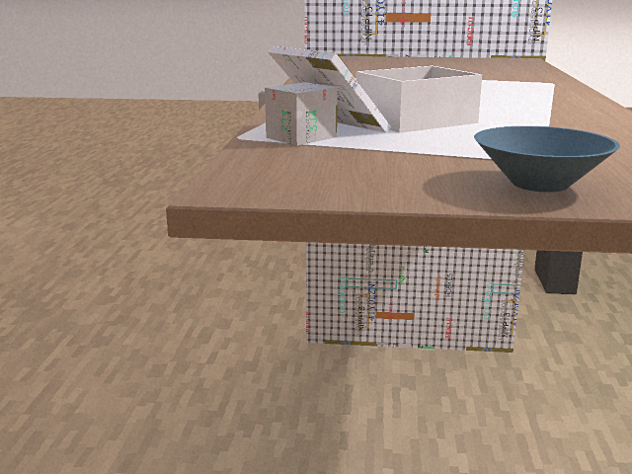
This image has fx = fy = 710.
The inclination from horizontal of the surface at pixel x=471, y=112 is 90 degrees.
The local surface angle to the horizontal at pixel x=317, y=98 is 90 degrees.
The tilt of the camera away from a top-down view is 69 degrees.
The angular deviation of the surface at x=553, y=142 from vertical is 43 degrees.
